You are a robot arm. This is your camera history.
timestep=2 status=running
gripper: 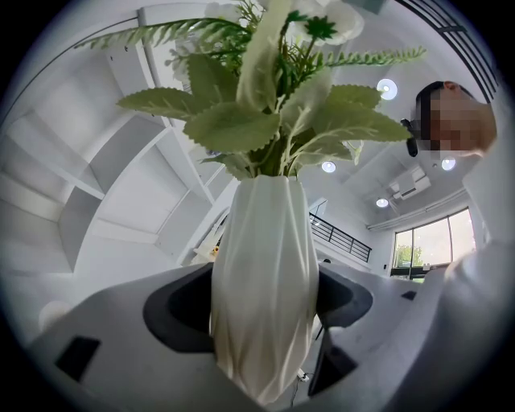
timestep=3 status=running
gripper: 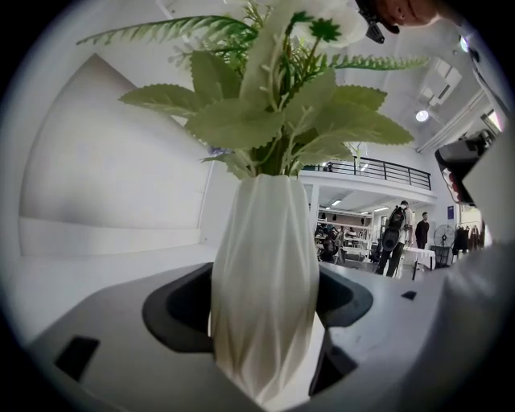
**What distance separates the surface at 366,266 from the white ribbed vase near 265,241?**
4.476 m

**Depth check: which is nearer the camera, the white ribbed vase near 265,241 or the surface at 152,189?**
the white ribbed vase near 265,241

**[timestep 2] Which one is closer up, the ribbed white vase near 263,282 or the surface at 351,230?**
the ribbed white vase near 263,282

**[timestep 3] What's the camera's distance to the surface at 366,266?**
2.676 m

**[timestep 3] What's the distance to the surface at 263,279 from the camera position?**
0.072 m

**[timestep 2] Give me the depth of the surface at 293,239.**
0.080 m

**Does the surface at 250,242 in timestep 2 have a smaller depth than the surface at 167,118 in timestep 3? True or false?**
true

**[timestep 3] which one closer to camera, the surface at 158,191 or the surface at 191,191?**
the surface at 158,191

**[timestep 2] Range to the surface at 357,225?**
4.935 m

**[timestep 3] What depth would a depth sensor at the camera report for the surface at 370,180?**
3.281 m

